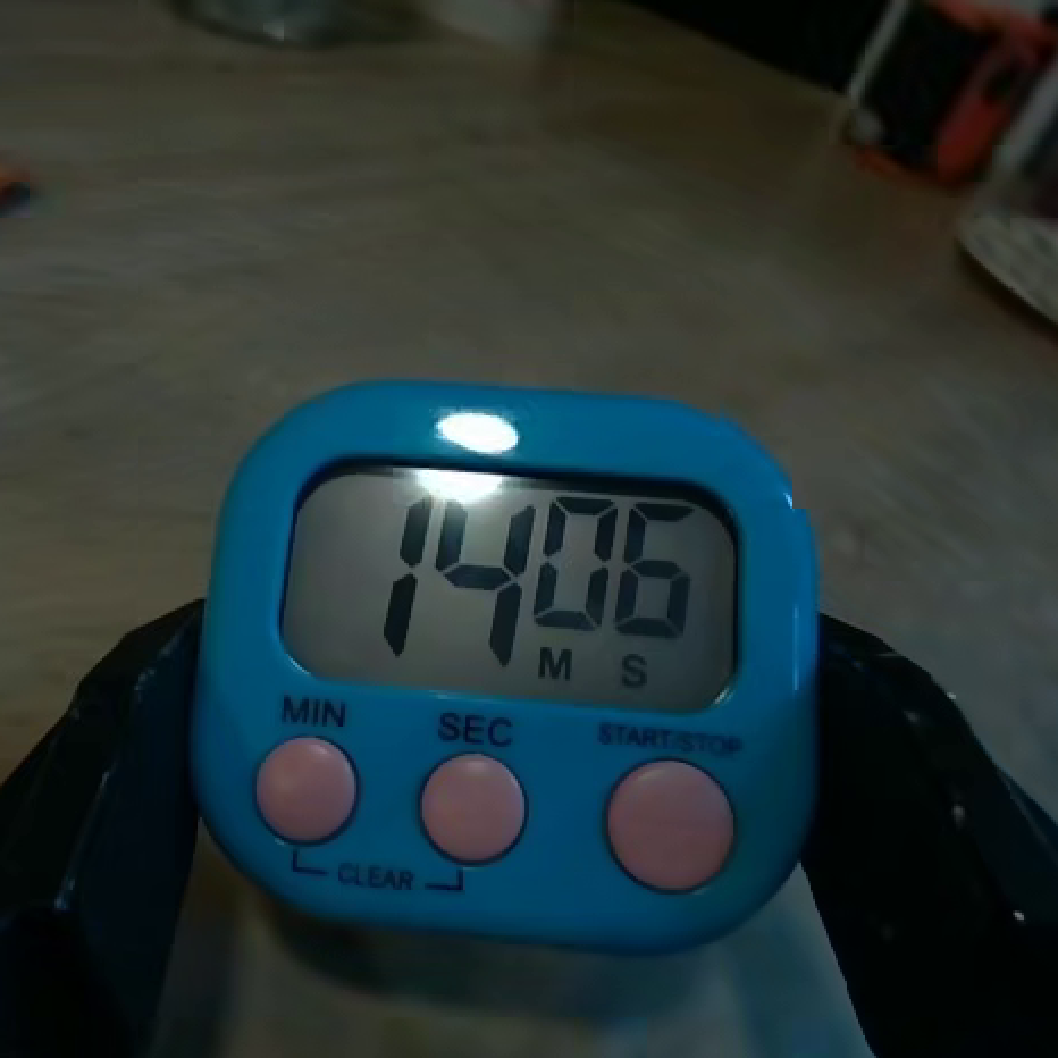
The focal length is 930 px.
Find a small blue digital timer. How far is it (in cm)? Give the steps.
Location: (507, 664)
Endpoints: (202, 639), (813, 688)
Apparent span = √((813 − 202)² + (688 − 639)²) = 613 px
Physical span ≈ 6.0 cm
Distance = focal length × physical span ÷ apparent span = 930 × 6.0 ÷ 613 = 9.1 cm
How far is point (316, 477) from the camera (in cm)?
9.6
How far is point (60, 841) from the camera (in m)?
0.07
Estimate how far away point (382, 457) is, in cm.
9.5
